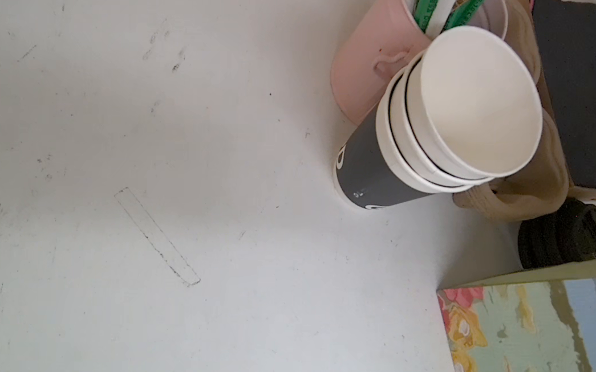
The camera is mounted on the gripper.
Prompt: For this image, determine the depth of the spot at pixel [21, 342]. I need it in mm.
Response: 236 millimetres

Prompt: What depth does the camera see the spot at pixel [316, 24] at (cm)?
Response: 39 centimetres

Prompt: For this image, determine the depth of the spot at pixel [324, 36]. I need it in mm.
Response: 392 millimetres

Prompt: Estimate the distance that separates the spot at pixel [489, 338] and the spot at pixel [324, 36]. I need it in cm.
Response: 29 centimetres

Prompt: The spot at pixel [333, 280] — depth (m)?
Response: 0.32 metres

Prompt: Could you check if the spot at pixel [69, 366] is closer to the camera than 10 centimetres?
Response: No

